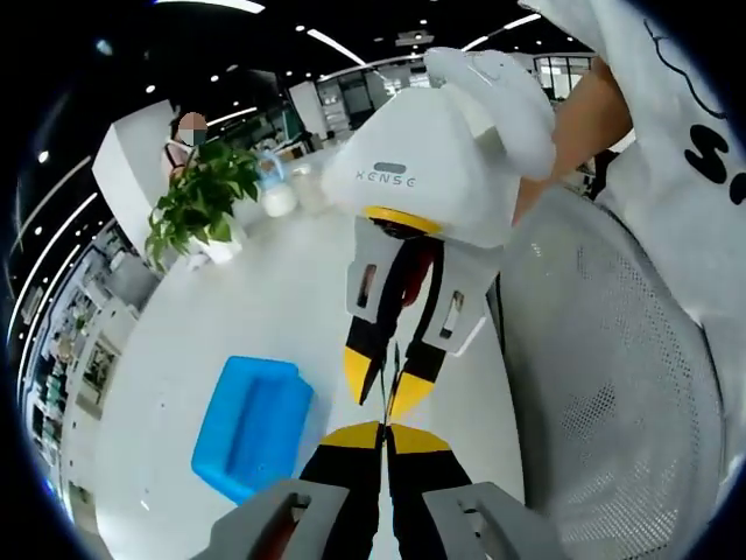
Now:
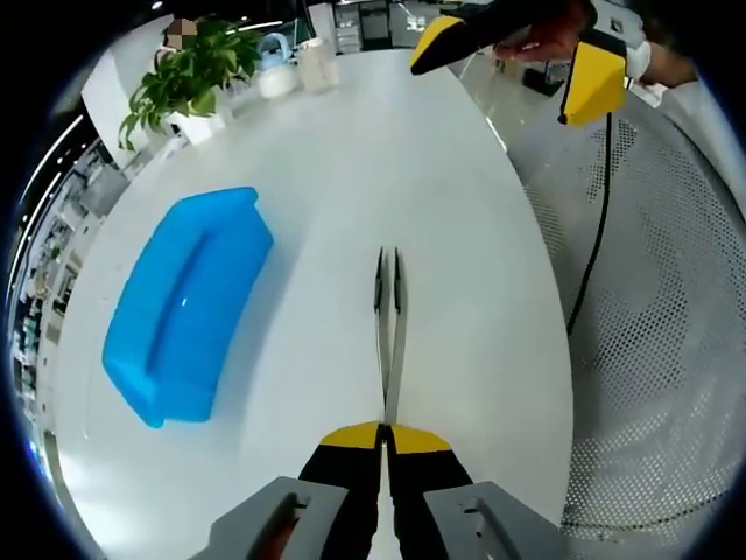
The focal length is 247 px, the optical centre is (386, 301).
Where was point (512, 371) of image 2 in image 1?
[477, 463]
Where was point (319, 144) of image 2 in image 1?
[330, 289]
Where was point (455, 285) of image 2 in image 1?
[436, 413]
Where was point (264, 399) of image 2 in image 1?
hidden
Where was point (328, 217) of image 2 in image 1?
hidden
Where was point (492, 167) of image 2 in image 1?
hidden
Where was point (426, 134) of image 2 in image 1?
hidden
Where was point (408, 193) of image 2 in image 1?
[402, 341]
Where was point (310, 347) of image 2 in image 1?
hidden
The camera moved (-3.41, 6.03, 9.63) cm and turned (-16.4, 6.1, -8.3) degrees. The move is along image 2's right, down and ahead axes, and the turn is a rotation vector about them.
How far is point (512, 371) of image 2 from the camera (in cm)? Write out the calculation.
Same point in image 1: (477, 463)
Lens distortion: too large to triangulate
Depth ≈ 13.7 cm
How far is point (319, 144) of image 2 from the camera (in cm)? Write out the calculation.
Same point in image 1: (330, 289)
Lens distortion: too large to triangulate
Depth ≈ 26.9 cm
